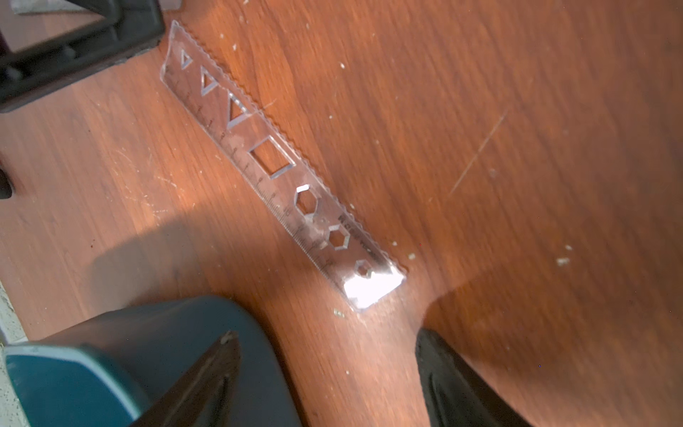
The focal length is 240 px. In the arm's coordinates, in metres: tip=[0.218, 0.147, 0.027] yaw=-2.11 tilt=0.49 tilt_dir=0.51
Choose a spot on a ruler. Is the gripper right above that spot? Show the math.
Ruler: pixel (349, 258)
Where the gripper would land: (352, 316)
Error right in the image: about -0.001 m
Error up in the image: about 0.027 m
Image right, in the arm's axes = (cos(yaw), sin(yaw)) = (cos(-2.11), sin(-2.11)) = (-0.513, -0.858)
Image up, in the arm's axes = (-sin(yaw), cos(yaw)) = (0.858, -0.513)
Move = error right * image right + error up * image up = -0.001 * (-0.513, -0.858) + 0.027 * (0.858, -0.513) = (0.024, -0.013) m
New position = tip + move = (0.218, 0.147) + (0.024, -0.013) = (0.242, 0.134) m
Length of the move = sqrt(0.024^2 + (-0.013)^2) = 0.027 m
Lined up (within 0.02 m)? 0.027 >= 0.02, so no
